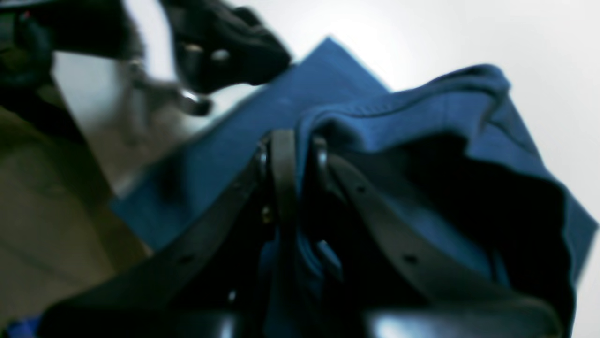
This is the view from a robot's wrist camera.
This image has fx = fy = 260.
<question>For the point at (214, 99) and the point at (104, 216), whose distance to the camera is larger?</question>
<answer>The point at (104, 216).</answer>
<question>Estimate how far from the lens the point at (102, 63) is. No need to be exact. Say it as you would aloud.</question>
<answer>Twenty-one centimetres.</answer>
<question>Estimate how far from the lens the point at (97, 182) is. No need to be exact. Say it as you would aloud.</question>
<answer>Ninety-five centimetres.</answer>
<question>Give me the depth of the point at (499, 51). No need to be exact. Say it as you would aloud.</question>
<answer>Twenty-two centimetres.</answer>
